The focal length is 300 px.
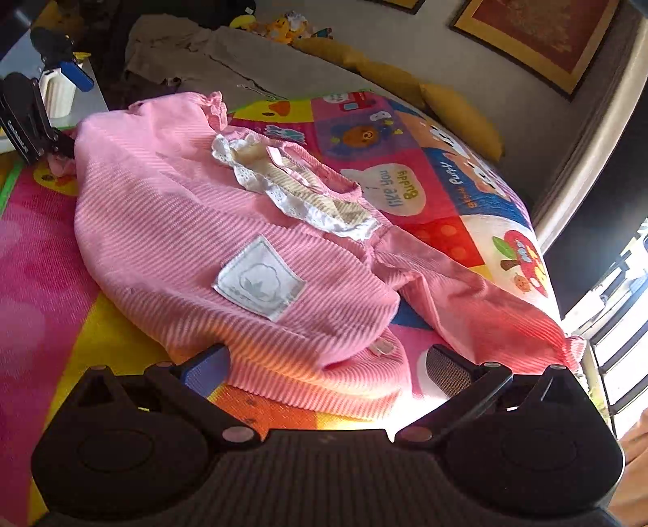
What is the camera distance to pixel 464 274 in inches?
13.40

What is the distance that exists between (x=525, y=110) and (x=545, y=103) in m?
0.109

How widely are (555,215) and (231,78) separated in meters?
1.501

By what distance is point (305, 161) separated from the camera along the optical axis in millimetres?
420

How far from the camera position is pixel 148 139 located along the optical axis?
0.238m

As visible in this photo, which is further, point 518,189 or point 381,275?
point 518,189

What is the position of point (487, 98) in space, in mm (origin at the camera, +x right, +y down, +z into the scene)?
(723, -793, 1053)

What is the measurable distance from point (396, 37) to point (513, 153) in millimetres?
865

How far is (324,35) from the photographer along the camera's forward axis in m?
1.375

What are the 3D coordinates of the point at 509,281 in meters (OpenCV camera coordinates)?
(0.236, 0.009, 0.340)

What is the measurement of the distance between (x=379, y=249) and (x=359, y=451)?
29.9 centimetres

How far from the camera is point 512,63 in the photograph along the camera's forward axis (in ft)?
3.033

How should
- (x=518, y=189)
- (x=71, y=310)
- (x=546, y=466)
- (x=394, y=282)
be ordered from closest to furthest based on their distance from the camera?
(x=546, y=466), (x=71, y=310), (x=394, y=282), (x=518, y=189)

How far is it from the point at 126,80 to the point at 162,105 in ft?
6.013

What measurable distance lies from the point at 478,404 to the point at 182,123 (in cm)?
35.0

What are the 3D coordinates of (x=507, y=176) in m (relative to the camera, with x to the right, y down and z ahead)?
(0.758, -0.414, 1.061)

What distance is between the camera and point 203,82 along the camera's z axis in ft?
3.309

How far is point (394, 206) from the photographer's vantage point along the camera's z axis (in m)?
0.460

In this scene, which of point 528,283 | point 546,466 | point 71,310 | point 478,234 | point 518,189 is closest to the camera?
point 546,466

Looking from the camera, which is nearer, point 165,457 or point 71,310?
point 165,457

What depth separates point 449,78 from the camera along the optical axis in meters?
1.124

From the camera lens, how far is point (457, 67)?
3.565 ft
